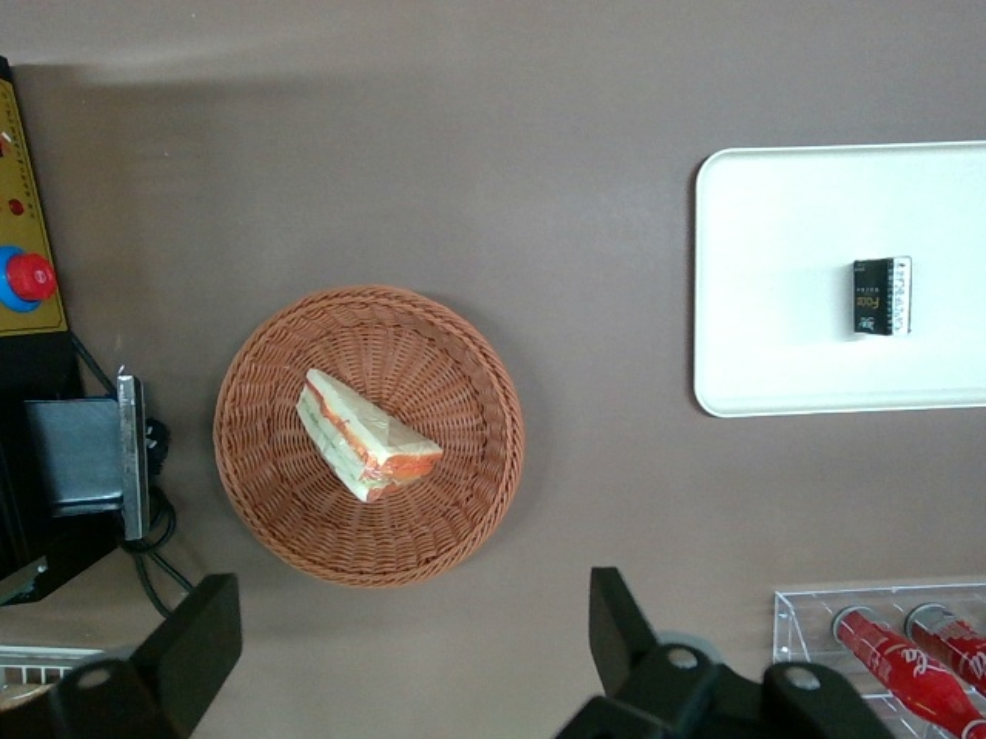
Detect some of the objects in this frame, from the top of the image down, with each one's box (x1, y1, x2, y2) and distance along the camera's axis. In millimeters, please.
- white tray: [695, 142, 986, 417], 596 mm
- small black box: [854, 257, 912, 336], 558 mm
- round wicker basket: [214, 286, 524, 587], 607 mm
- sandwich: [297, 370, 442, 502], 511 mm

